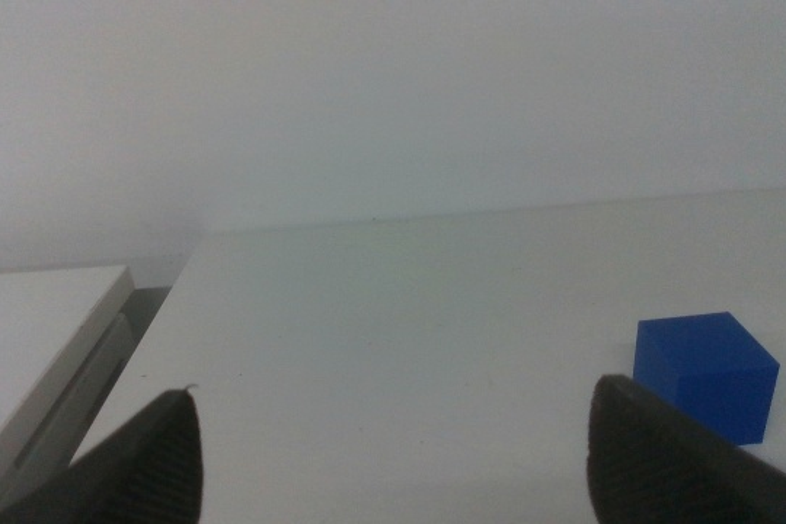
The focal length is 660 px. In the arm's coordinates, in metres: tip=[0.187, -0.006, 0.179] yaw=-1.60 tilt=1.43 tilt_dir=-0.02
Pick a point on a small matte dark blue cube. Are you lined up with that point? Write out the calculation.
Small matte dark blue cube: at (706, 366)
Going straight down, the gripper lands: below the picture
Error right in the picture ~ 0.150 m
Error up in the picture ~ 0.164 m
Picture right, in the arm's axes = (cos(yaw), sin(yaw)) = (cos(-1.60), sin(-1.60)) = (-0.029, -1.000)
Picture up, in the arm's axes = (-sin(yaw), cos(yaw)) = (1.000, -0.029)
Move = error right * picture right + error up * picture up = 0.150 * (-0.029, -1.000) + 0.164 * (1.000, -0.029) = (0.160, -0.155) m
Target = tip + move = (0.187, -0.006) + (0.160, -0.155) = (0.347, -0.161) m
Length of the move = sqrt(0.160**2 + (-0.155)**2) = 0.223 m
Lined up (within 0.02 m)? 0.223 >= 0.02, so no
